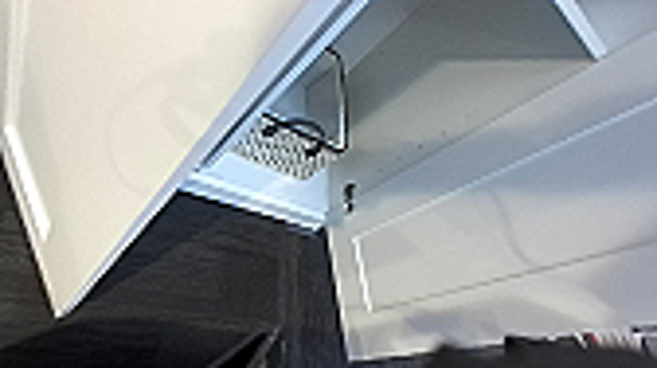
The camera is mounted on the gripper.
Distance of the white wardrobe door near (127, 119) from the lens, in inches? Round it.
Its depth is about 10 in.
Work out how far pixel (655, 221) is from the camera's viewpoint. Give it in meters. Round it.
It's about 0.47 m away.
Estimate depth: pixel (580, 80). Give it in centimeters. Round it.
Maybe 58 cm.
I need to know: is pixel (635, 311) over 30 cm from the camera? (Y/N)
Y
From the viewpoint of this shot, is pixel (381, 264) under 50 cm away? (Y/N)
N
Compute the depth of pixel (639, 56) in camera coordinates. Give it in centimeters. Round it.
Its depth is about 52 cm.
